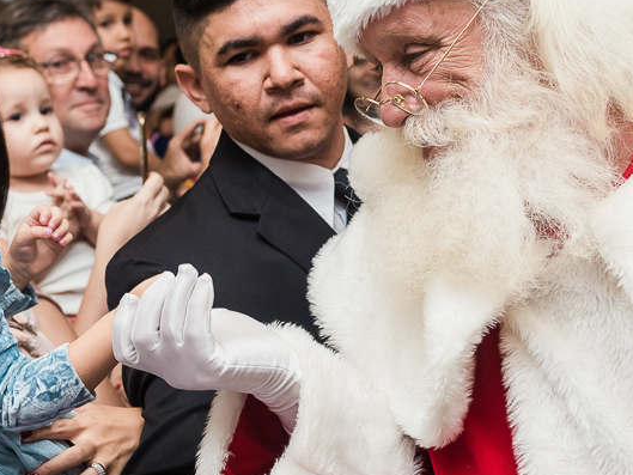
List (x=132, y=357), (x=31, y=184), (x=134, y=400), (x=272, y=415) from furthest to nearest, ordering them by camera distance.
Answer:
(x=31, y=184)
(x=134, y=400)
(x=272, y=415)
(x=132, y=357)

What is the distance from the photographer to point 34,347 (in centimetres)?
205

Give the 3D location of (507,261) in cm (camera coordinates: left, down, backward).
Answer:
(-27, 3, -147)

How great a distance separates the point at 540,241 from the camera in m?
1.52

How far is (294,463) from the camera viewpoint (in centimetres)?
152

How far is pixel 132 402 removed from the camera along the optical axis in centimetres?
224

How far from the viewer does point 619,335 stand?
4.72 ft

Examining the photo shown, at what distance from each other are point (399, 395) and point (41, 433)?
733 millimetres

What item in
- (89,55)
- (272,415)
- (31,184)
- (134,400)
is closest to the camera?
(272,415)

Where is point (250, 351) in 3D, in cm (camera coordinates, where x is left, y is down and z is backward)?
(9, 16, -147)

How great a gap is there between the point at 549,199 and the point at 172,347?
581mm

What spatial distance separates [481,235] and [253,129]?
2.95 ft

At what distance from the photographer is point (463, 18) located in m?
1.61

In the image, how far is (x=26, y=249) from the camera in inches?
85.0

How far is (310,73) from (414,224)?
78 cm

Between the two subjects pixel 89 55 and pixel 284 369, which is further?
pixel 89 55

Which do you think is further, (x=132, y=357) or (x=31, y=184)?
(x=31, y=184)

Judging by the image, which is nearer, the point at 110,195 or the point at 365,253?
the point at 365,253

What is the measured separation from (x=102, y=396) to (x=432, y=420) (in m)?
1.13

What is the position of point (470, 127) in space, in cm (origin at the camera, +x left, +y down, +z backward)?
(-24, -17, -158)

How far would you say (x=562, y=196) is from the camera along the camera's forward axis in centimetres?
150

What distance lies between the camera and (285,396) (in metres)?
1.55

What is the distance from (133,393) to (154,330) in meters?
0.89
